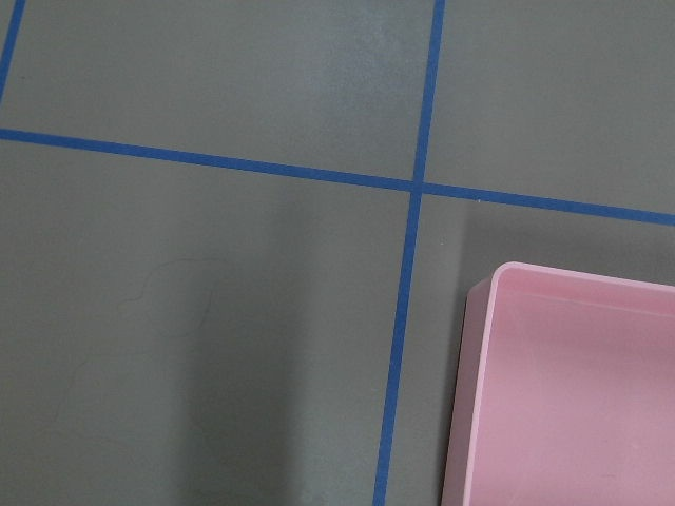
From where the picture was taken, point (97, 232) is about 440 mm away.
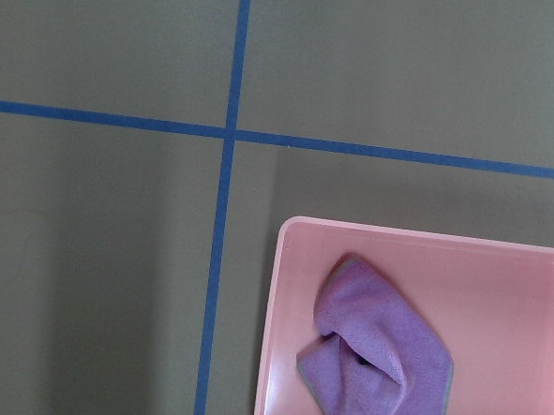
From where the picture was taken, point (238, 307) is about 407 mm away.
